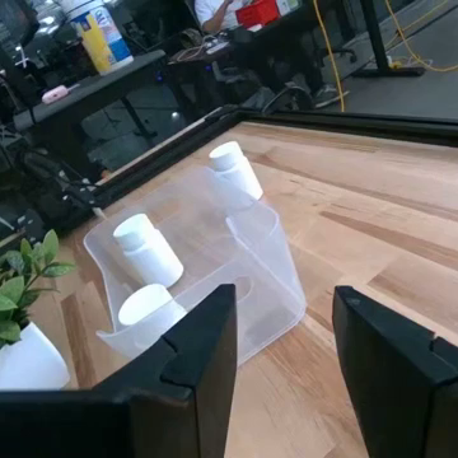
> Teleop here, how wide is the bottle near [149, 253] so I can set the jaws? Measure in millimetres. Tell me briefly.
Looks like 38 mm.
> Estimate how far from the lens the bottle near [149, 253] is. Measure in millimetres. Tell me briefly.
Approximately 375 mm.
> So how long's the bottle near [149, 253]? Measure in millimetres. Tell me briefly.
Somewhere around 75 mm.
